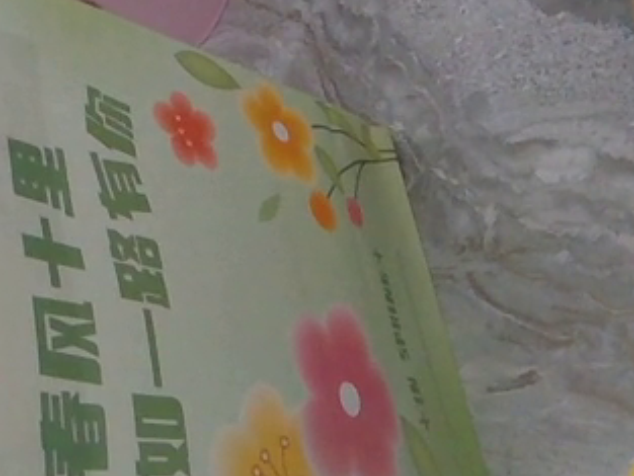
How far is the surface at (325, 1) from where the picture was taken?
The camera is 42.5 cm from the surface at (325, 1).
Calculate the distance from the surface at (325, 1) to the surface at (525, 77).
Best guess: 12.6 cm.
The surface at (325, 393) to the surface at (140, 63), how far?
It's about 12.5 cm.
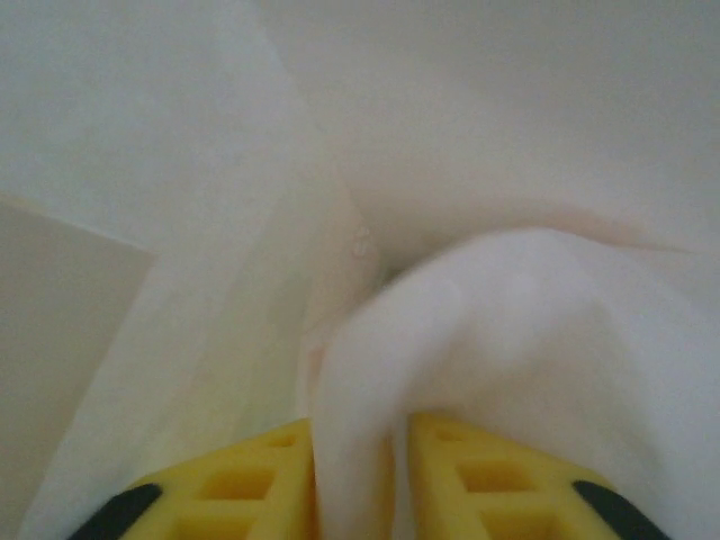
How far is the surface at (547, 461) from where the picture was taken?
The camera is 6.9 cm from the surface at (547, 461).
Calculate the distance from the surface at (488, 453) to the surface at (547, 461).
Best guess: 0.9 cm.
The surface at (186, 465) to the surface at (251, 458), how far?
It's about 1.0 cm.
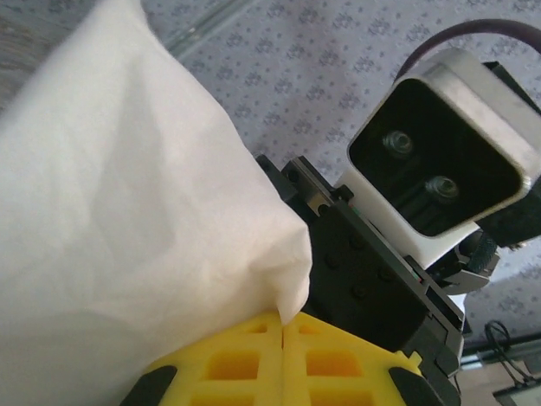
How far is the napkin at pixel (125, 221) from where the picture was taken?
The camera is 7.9 cm from the napkin at pixel (125, 221).
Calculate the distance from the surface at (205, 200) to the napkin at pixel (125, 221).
Best guess: 1.9 cm.
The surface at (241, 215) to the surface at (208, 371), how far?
It's about 3.6 cm.
